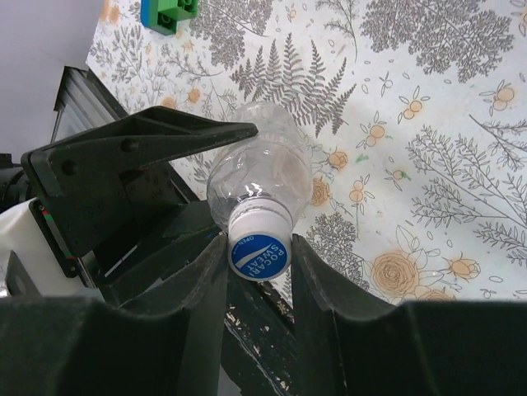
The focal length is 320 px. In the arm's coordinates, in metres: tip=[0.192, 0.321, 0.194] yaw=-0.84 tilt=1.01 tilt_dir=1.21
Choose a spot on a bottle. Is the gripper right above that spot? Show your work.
Bottle: at (260, 179)
Where the gripper would land: (260, 243)
Error right in the image ≈ -0.012 m
Error up in the image ≈ 0.031 m
Image right, in the arm's axes = (cos(yaw), sin(yaw)) = (cos(-0.84), sin(-0.84)) = (0.667, -0.745)
Image up, in the arm's axes = (-sin(yaw), cos(yaw)) = (0.745, 0.667)
Move = error right × image right + error up × image up = -0.012 × (0.667, -0.745) + 0.031 × (0.745, 0.667) = (0.015, 0.030) m
New position = tip + move = (0.192, 0.321) + (0.015, 0.030) = (0.207, 0.351) m
Distance to move = √(0.015² + 0.030²) = 0.034 m
Lined up (within 0.02 m)? 0.034 ≥ 0.02, so no
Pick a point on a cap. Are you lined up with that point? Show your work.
Cap: at (260, 223)
Where the gripper would land: (260, 243)
Error right in the image ≈ 0.007 m
Error up in the image ≈ 0.011 m
Image right, in the arm's axes = (cos(yaw), sin(yaw)) = (cos(-0.84), sin(-0.84)) = (0.667, -0.745)
Image up, in the arm's axes = (-sin(yaw), cos(yaw)) = (0.745, 0.667)
Move = error right × image right + error up × image up = 0.007 × (0.667, -0.745) + 0.011 × (0.745, 0.667) = (0.013, 0.002) m
New position = tip + move = (0.192, 0.321) + (0.013, 0.002) = (0.205, 0.323) m
Distance to move = √(0.013² + 0.002²) = 0.013 m
Lined up (within 0.02 m)? 0.013 < 0.02, so yes
